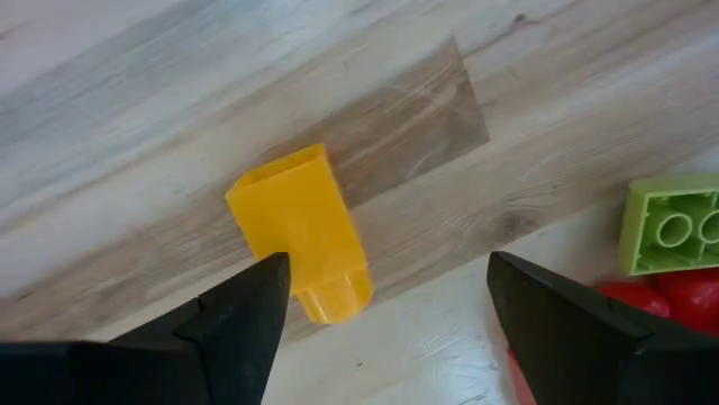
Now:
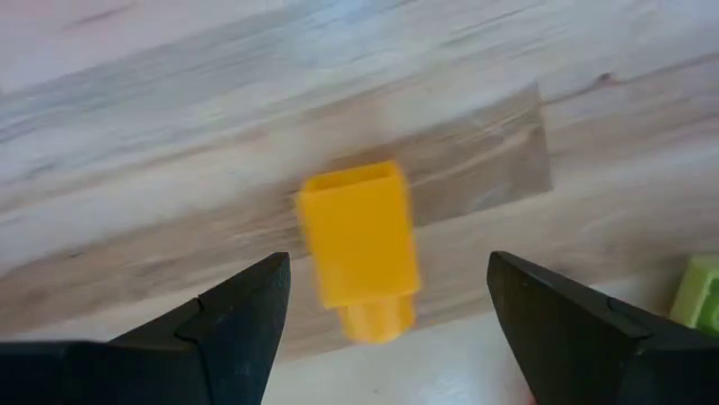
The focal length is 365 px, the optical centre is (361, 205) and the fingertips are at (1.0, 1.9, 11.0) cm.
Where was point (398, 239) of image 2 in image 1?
[337, 219]
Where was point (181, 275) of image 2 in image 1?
[141, 292]
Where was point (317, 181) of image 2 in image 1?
[249, 176]
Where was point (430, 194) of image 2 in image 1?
[369, 166]
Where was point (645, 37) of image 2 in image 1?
out of view
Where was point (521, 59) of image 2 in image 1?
[434, 13]
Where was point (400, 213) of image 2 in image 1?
[334, 193]
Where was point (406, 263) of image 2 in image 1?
[351, 241]
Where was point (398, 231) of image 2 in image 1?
[336, 211]
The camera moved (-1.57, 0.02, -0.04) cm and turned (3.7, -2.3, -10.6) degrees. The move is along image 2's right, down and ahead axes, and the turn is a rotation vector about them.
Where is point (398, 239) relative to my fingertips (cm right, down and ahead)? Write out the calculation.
Match in image 1: (337, 219)
Lens distortion: small
Without the rotation = (337, 219) rotated by (-3.7, 2.3, 10.6) degrees = (347, 239)
Parallax in x = 347 - 398 = -51 px
Pixels from centre = 347 - 361 = -14 px
Depth = (focal length × move right - pixels from centre × move ahead) / parallax = (365 × (-1.57) - (-14) × (-0.04)) / (-51) = (-573.05 - 0.56) / (-51) = -573.61 / (-51) = 11.2 cm
Right of the camera = (x - centre x) × depth / focal length = (398 - 361) × 11.2 / 365 = 1.1 cm
Down from the camera = (y - centre y) × depth / focal length = (239 - 205) × 11.2 / 365 = 1.0 cm
Offset = (right, down, depth) - fingertips = (1.1, 1.0, 11.2) - (1.0, 1.9, 11.0) = (0.1, -0.9, 0.2) cm
Between the fingers? maybe
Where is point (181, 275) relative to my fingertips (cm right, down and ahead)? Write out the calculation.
Match in image 1: (141, 292)
Lens distortion: small
Without the rotation = (141, 292) rotated by (-3.7, 2.3, 10.6) degrees = (143, 274)
Parallax in x = 143 - 181 = -38 px
Pixels from centre = 143 - 361 = -218 px
Depth = (focal length × move right - pixels from centre × move ahead) / parallax = (365 × (-1.57) - (-218) × (-0.04)) / (-38) = (-573.05 - 8.72) / (-38) = -581.77 / (-38) = 15.3 cm
Right of the camera = (x - centre x) × depth / focal length = (181 - 361) × 15.3 / 365 = -7.5 cm
Down from the camera = (y - centre y) × depth / focal length = (275 - 205) × 15.3 / 365 = 2.9 cm
Offset = (right, down, depth) - fingertips = (-7.5, 2.9, 15.3) - (1.0, 1.9, 11.0) = (-8.5, 1.0, 4.3) cm
Between the fingers? no
